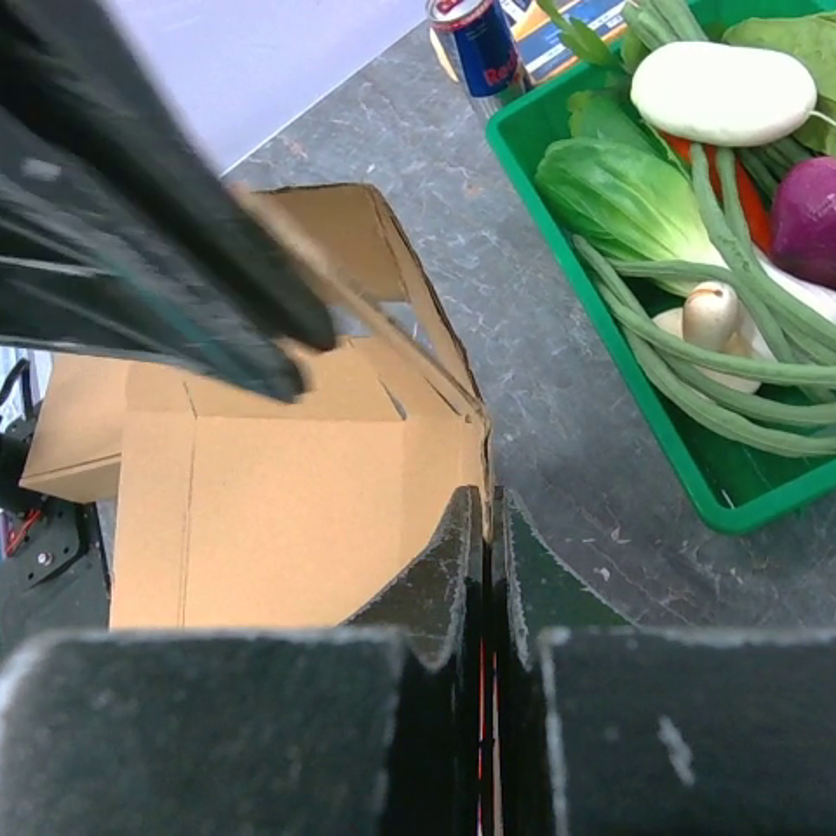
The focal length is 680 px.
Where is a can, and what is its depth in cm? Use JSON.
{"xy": [471, 26], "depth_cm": 48.2}
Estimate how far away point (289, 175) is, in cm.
69.9
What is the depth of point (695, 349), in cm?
36.0
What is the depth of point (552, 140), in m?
0.544
